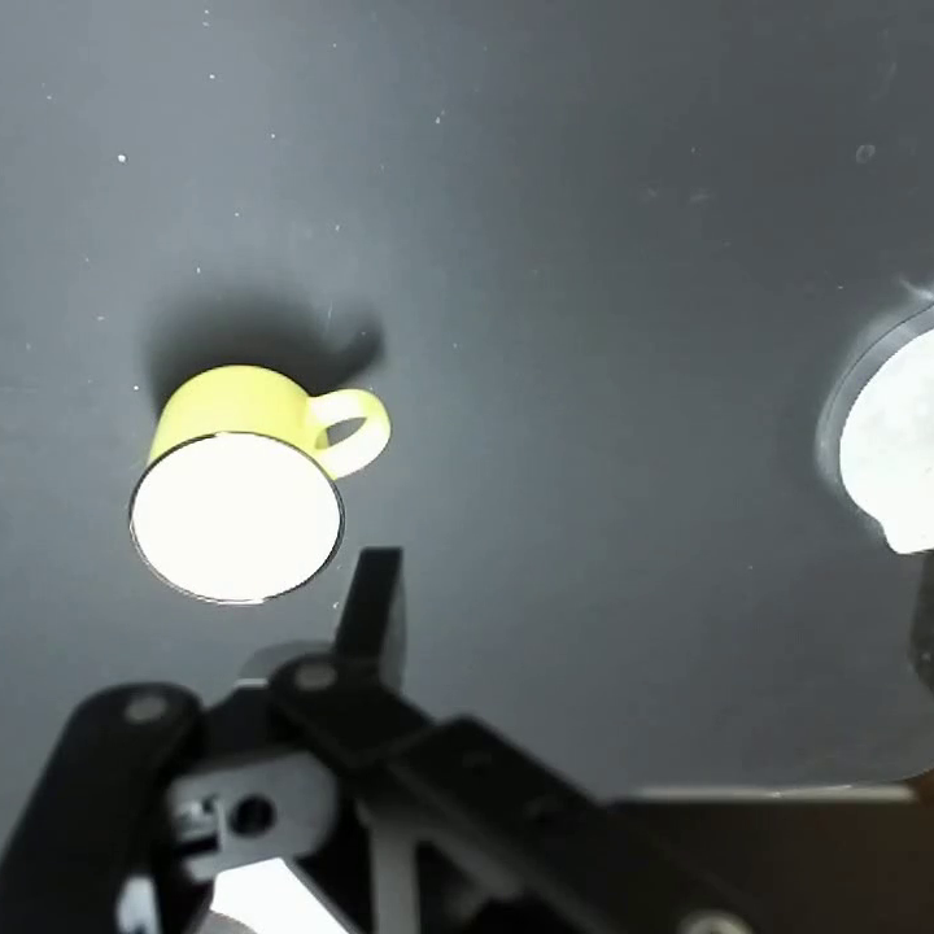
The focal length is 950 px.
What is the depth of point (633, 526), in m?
0.598
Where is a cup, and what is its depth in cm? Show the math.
Position in the image: (238, 507)
Edges: (213, 600), (291, 380)
Size in pixels = √((291 − 213)² + (600 − 380)²) = 233 px
Physical size ≈ 11.5 cm
Depth = focal length × physical size ÷ size in pixels = 950 × 11.5 ÷ 233 = 46.9 cm
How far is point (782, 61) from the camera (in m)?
0.462
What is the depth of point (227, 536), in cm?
44.3
